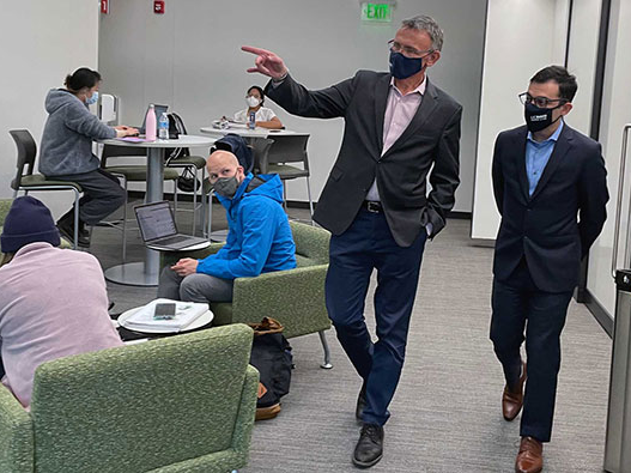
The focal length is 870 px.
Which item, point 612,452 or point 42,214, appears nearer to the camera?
point 42,214

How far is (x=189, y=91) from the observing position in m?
10.6

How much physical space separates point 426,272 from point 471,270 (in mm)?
427

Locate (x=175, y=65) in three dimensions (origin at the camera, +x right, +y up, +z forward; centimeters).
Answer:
(-169, 207, 1053)

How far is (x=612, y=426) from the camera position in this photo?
3.30 m

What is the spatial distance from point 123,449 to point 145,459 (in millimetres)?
93

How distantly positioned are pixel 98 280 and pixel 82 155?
13.2 feet

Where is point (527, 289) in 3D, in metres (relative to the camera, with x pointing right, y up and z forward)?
(0.82, -0.20, 3.41)

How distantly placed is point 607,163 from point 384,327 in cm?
313

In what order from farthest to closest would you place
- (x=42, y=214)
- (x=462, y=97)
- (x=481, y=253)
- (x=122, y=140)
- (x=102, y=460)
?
(x=462, y=97)
(x=481, y=253)
(x=122, y=140)
(x=42, y=214)
(x=102, y=460)

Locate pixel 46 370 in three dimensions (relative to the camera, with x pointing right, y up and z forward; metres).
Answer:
(-0.65, -0.32, 2.10)

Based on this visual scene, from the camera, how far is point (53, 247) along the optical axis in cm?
266

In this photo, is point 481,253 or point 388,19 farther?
point 388,19

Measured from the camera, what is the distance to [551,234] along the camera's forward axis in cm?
331

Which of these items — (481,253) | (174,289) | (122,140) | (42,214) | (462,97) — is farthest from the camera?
(462,97)

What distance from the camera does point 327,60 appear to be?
33.9 feet

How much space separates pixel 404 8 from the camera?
10157 millimetres

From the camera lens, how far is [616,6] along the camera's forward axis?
590 centimetres

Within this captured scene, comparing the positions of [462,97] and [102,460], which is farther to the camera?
[462,97]

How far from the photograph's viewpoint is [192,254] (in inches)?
186

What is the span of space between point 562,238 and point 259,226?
1.39 meters

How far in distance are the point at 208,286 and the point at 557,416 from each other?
1734mm

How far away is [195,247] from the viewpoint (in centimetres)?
462
